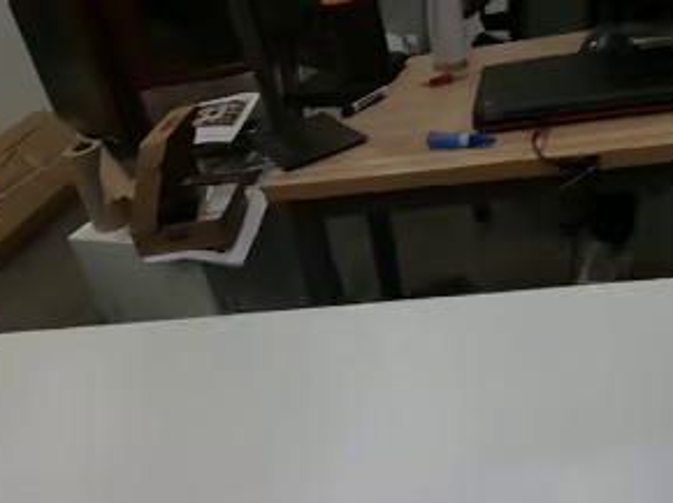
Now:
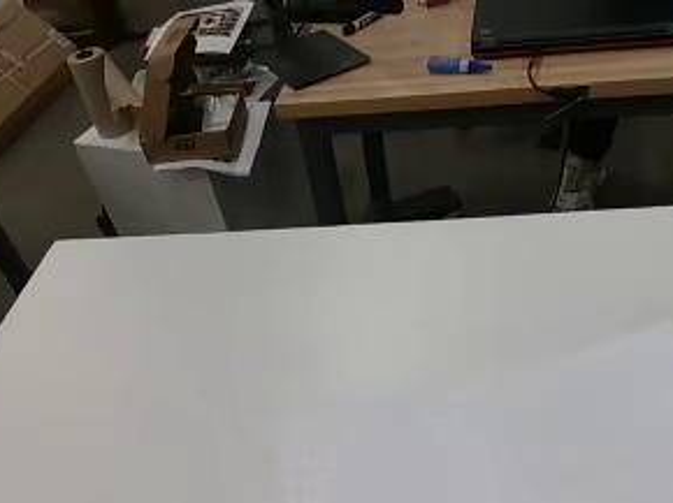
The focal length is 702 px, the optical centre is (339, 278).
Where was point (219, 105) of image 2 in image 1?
[216, 194]
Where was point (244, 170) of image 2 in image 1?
[238, 260]
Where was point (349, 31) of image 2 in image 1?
[348, 113]
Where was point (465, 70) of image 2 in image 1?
[465, 144]
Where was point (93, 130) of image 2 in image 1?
[90, 225]
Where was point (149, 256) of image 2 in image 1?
[81, 348]
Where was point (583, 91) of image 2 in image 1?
[595, 161]
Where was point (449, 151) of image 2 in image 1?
[468, 240]
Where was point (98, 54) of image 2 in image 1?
[95, 146]
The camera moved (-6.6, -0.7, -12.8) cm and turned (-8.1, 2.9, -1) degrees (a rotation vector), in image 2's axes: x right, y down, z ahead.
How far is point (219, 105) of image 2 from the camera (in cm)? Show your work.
Match in image 1: (216, 194)
Lens distortion: small
With the camera's turn undone = (216, 194) rotated by (8.1, -2.9, 1) degrees = (177, 87)
Disparity in x = 177 - 219 = -42 px
Pixels from centre = 177 - 339 = -162 px
Depth = (focal length * move right - pixels from centre * move ahead) / disparity = (702 * (-6.6) - (-162) * (-12.8)) / (-42) = (-4633.2 - 2073.6) / (-42) = -6706.8 / (-42) = 159.7 cm
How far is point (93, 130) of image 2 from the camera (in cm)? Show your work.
Match in image 1: (90, 225)
Lens distortion: small
With the camera's turn undone = (90, 225) rotated by (8.1, -2.9, 1) degrees = (45, 116)
Disparity in x = 45 - 93 = -48 px
Pixels from centre = 45 - 339 = -294 px
Depth = (focal length * move right - pixels from centre * move ahead) / disparity = (702 * (-6.6) - (-294) * (-12.8)) / (-48) = (-4633.2 - 3763.2) / (-48) = -8396.4 / (-48) = 174.9 cm
